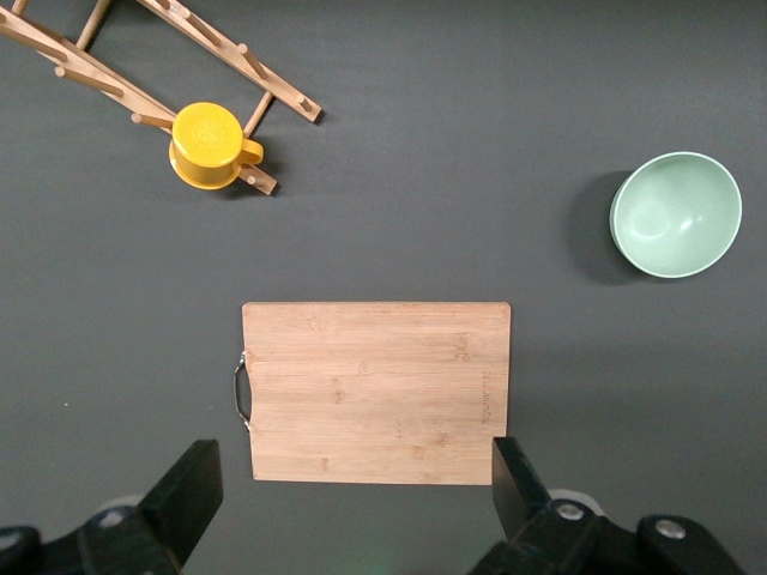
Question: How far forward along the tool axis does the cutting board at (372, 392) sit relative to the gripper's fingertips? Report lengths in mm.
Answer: 414

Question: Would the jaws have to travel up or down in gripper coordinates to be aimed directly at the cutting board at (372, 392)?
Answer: down

